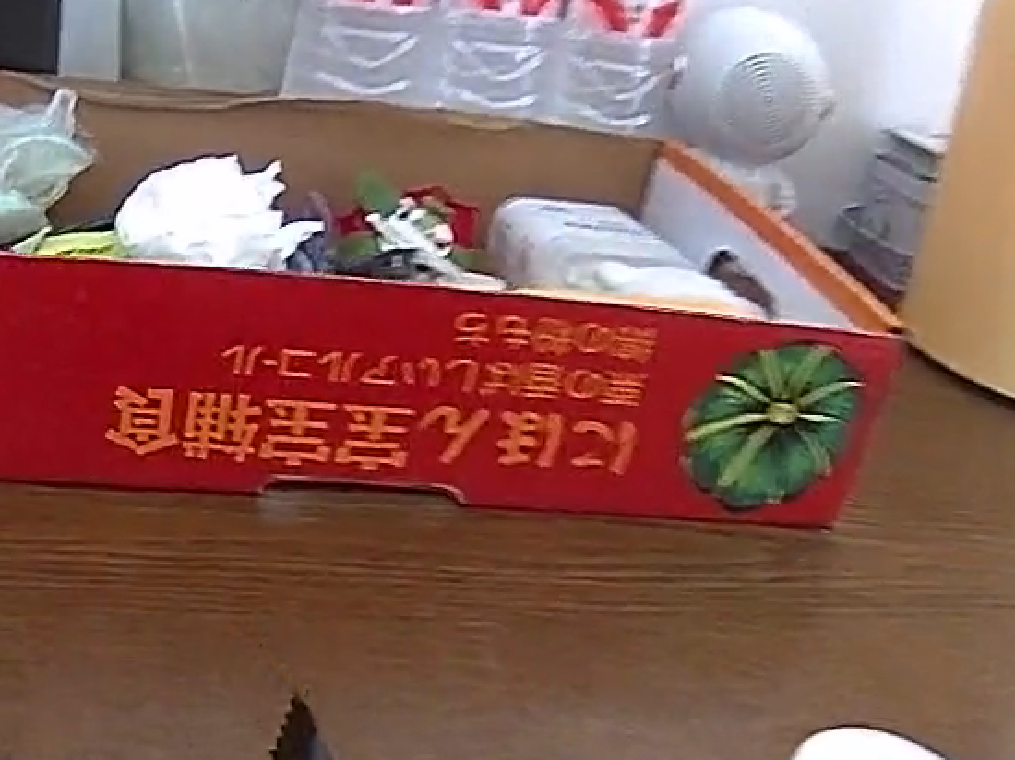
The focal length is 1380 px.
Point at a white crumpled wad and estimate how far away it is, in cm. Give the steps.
Location: (214, 207)
Edge pixels: (120, 204), (284, 216)
Size in the image = √((284 − 120)² + (216 − 204)²) = 164 px
Physical size ≈ 5.8 cm
Distance = focal length × physical size / size in the image = 1380 × 5.8 / 164 = 48.8 cm
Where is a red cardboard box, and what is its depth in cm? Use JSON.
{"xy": [353, 419], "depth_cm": 38.6}
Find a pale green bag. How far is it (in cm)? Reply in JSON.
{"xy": [2, 152], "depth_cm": 49.7}
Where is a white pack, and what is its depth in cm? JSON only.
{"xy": [584, 235], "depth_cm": 52.3}
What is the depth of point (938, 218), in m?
0.589
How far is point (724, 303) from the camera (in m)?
0.446
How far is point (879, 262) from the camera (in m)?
0.703
